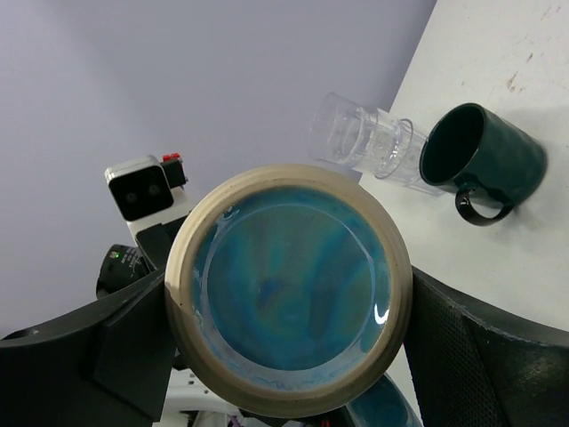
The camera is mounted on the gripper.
[request] Report the depth value at the spot at x=278, y=54. Measure in metres. Tell me briefly.
[reply] It's roughly 0.676m from the lens.
[request] Give the depth of the spot at x=53, y=369 relative to the camera. Measure in metres. Tell me briefly.
[reply] 0.063m or so.
[request] The spot at x=244, y=114 vs the spot at x=527, y=49: is the first one nearer the camera? Answer yes or no.
[reply] no
[request] Is the spot at x=150, y=325 more distant from the camera than 0.19m? Answer yes or no.
[reply] no
[request] What is the distance between the camera and the spot at x=523, y=303? Measure in metres. Tell me briefly.
[reply] 0.311m or so.
[request] what depth is the spot at x=220, y=229 at
Measure in metres. Tell me briefly.
[reply] It's about 0.110m away.
[request] How far are the spot at x=523, y=303 and the spot at x=527, y=49 from each other? Measure in metres. Tell me briefly.
[reply] About 0.303m, straight-line.
